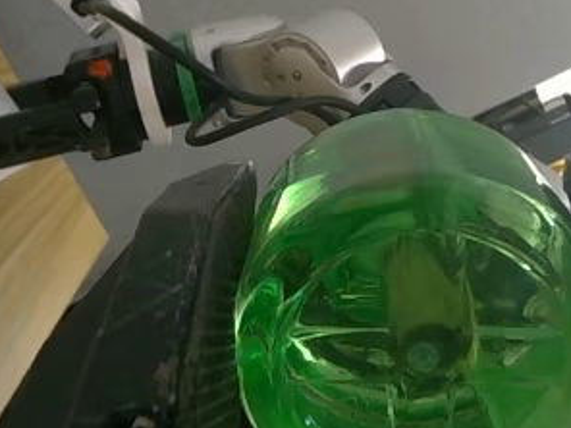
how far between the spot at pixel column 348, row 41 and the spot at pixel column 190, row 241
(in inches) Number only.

13.8

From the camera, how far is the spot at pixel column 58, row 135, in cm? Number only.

41.2

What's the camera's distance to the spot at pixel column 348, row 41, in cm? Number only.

41.1

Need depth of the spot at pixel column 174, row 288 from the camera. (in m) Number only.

0.071

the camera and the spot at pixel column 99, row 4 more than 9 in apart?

yep

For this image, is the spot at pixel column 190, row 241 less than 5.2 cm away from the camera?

nope

